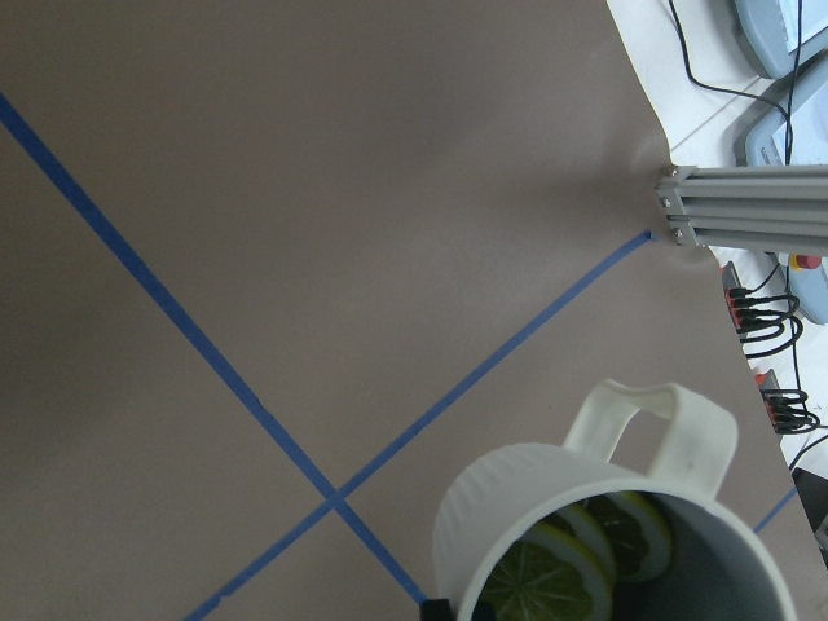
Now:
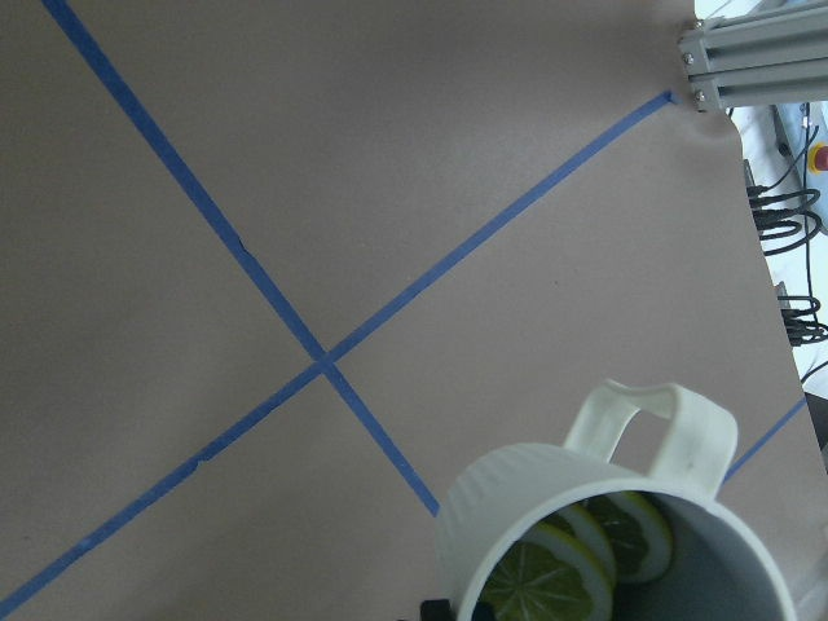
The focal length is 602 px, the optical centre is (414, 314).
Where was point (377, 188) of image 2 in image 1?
[381, 341]
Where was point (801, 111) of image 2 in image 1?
hidden
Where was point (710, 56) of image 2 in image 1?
[685, 202]
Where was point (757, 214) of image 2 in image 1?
[744, 313]
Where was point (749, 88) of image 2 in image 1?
[723, 232]
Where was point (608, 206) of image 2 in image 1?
[596, 335]
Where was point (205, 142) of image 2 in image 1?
[228, 319]
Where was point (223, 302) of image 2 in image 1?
[243, 454]
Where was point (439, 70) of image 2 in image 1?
[436, 235]
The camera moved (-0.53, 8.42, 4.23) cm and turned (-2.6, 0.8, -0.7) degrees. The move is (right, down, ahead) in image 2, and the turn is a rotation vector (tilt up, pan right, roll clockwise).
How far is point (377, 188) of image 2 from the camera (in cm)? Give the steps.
In image 1: (381, 341)
Lens distortion: small
With the camera's turn undone = (381, 341) rotated by (2.6, -0.8, 0.7) degrees = (372, 313)
Shift in y = 313 - 188 = 125 px
Pixels from centre = 313 - 314 = -1 px
Depth = (focal length * move down - pixels from centre * move ahead) / shift = (602 * 8.42 - (-1) * 4.23) / 125 = (5068.84 - (-4.23)) / 125 = 5073.07 / 125 = 40.6 cm
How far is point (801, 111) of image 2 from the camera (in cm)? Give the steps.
In image 1: hidden, so can't triangulate
Estimated depth: about 66.8 cm
